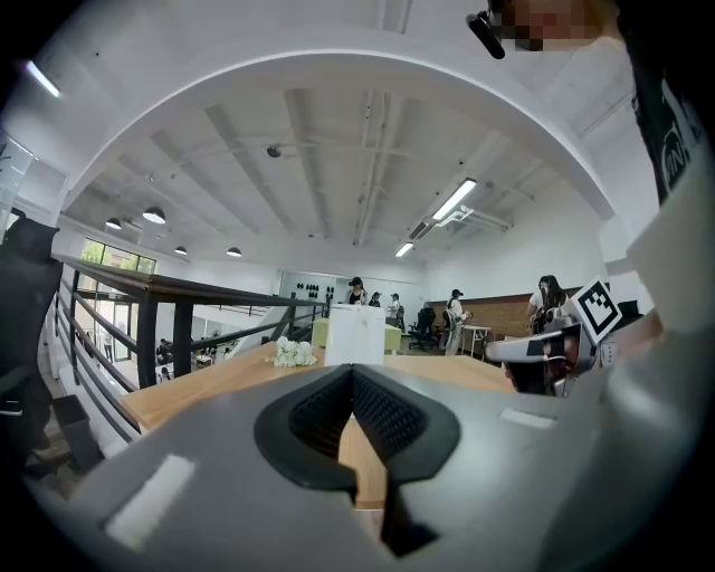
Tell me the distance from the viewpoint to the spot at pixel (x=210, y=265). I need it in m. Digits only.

5.86

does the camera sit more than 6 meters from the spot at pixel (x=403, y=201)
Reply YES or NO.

NO

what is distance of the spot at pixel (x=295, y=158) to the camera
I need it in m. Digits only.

2.98

